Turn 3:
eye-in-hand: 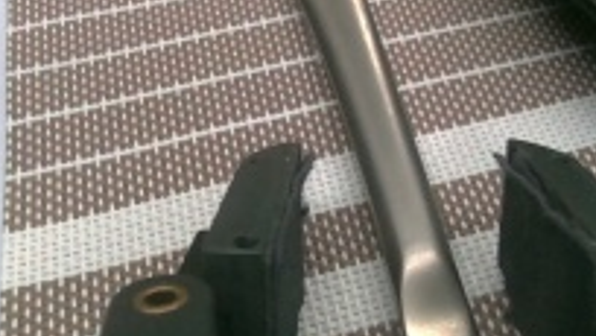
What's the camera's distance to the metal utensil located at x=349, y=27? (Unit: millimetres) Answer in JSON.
{"result_mm": 130}
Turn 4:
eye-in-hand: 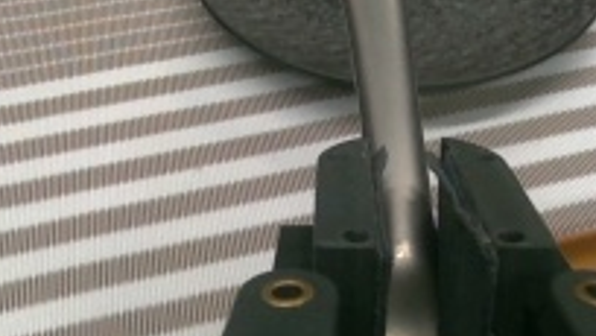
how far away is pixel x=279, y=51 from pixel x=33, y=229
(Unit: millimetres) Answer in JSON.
{"result_mm": 119}
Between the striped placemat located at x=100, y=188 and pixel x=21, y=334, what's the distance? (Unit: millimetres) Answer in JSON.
{"result_mm": 61}
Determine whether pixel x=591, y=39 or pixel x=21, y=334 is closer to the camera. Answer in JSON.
{"result": "pixel x=21, y=334"}
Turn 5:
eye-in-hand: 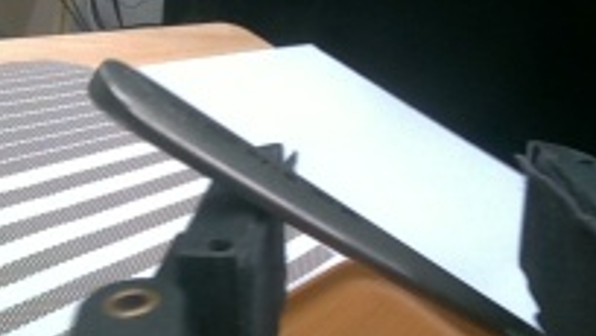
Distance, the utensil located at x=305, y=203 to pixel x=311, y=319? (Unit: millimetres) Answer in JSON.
{"result_mm": 224}
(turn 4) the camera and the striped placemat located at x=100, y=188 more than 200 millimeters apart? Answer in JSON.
{"result": true}
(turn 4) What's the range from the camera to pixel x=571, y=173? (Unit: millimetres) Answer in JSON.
{"result_mm": 246}
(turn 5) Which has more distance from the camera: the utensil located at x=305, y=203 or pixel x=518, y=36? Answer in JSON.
{"result": "pixel x=518, y=36"}
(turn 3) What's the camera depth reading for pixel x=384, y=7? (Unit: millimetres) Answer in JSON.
{"result_mm": 140}
